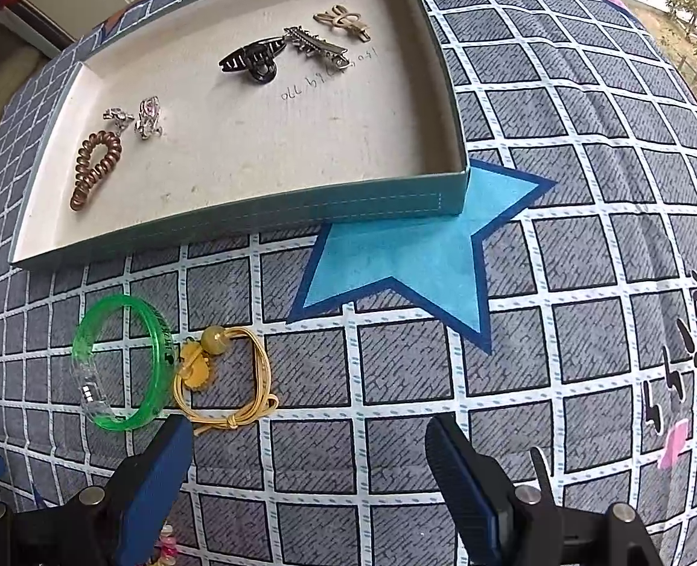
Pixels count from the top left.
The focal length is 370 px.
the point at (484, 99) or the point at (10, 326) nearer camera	The point at (484, 99)
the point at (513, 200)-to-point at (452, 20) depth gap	3.5cm
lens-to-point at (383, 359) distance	15.4cm
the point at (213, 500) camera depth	15.0cm
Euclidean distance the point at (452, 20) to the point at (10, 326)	41.3cm
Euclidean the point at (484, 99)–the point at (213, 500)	25.0cm
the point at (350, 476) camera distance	14.3cm
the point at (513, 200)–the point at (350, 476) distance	14.4cm
